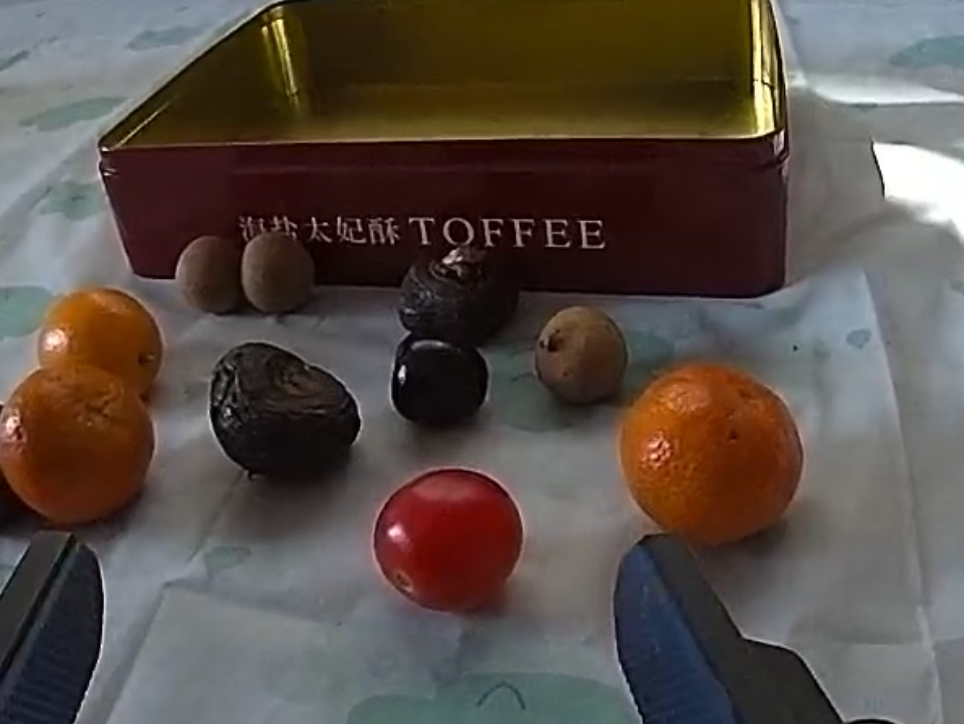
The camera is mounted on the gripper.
Q: Would moving the smaller orange located at column 68, row 439 a bit to the left, as the camera sees it, bring it sideways closer to the smooth red round fruit located at column 447, row 541?
A: yes
B: no
A: B
Q: If this photo were mirrored side-to-side, on which side of centre would the smaller orange located at column 68, row 439 be: left or right?
A: right
B: left
A: A
